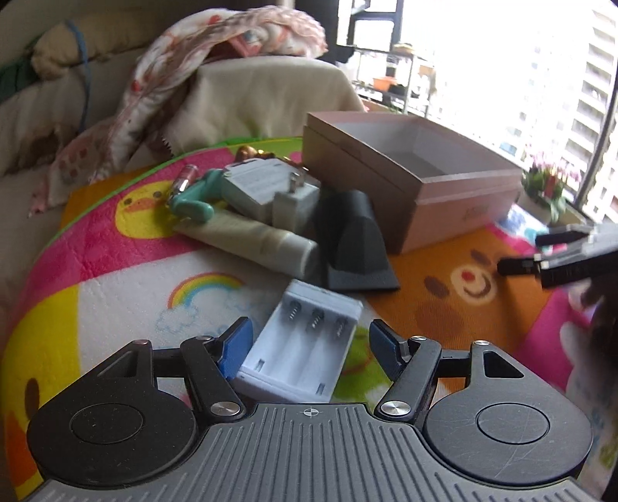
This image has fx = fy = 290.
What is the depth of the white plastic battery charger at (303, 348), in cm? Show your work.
Actual size ≈ 4.8 cm
Edges: (260, 332), (343, 364)
Size in pixels = √((343 − 260)² + (364 − 332)²) = 89 px
Distance = focal length × actual size ÷ size in pixels = 290 × 4.8 ÷ 89 = 15.6 cm
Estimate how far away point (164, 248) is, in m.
0.21
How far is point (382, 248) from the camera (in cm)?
19.7
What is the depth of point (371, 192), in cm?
24.5
